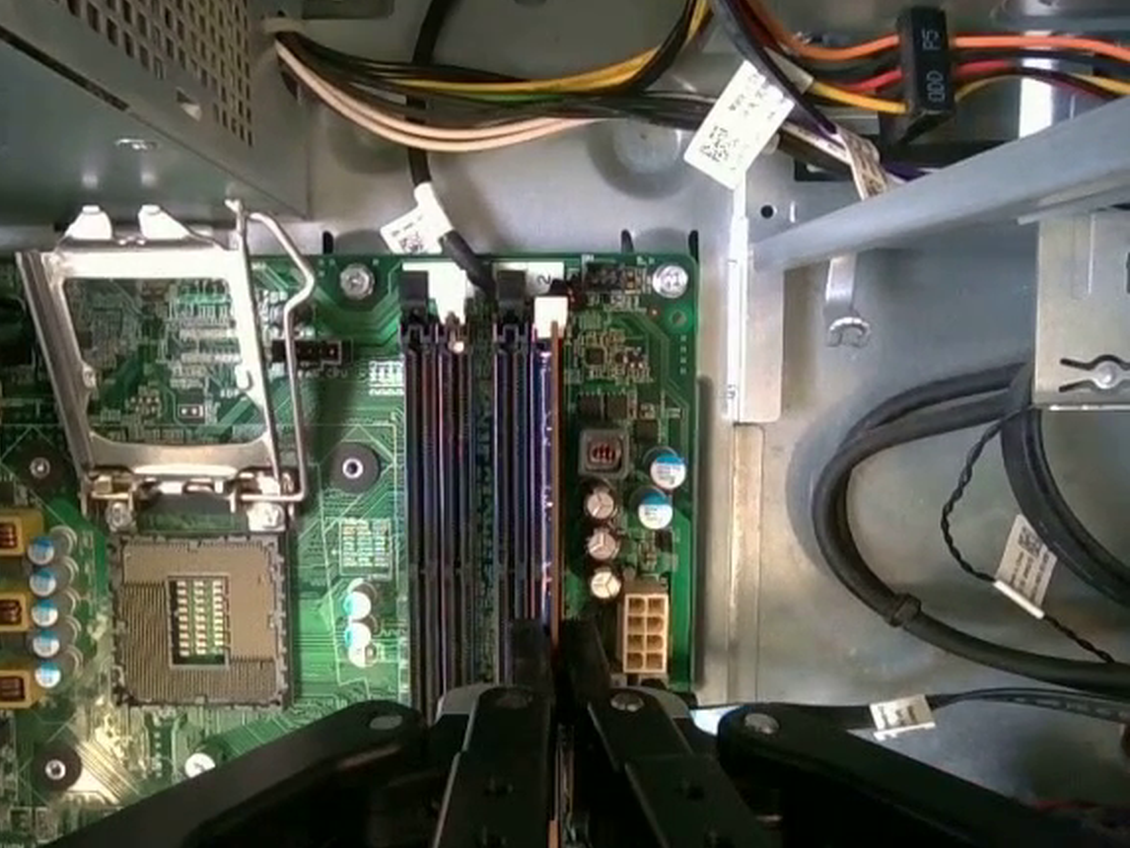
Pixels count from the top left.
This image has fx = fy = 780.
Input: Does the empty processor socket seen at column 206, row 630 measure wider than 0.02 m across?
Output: Yes.
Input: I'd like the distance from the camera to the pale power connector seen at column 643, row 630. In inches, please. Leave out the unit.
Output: 6.9
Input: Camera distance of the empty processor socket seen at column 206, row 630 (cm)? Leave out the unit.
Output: 18.7
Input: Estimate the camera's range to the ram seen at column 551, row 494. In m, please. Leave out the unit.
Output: 0.165
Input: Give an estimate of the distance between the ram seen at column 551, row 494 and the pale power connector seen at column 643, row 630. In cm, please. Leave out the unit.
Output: 4.0
